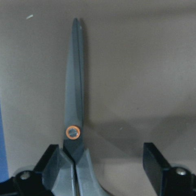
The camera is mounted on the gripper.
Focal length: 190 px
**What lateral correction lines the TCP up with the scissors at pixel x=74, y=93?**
Left 0.8 in.

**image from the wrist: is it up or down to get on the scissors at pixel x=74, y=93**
Up.

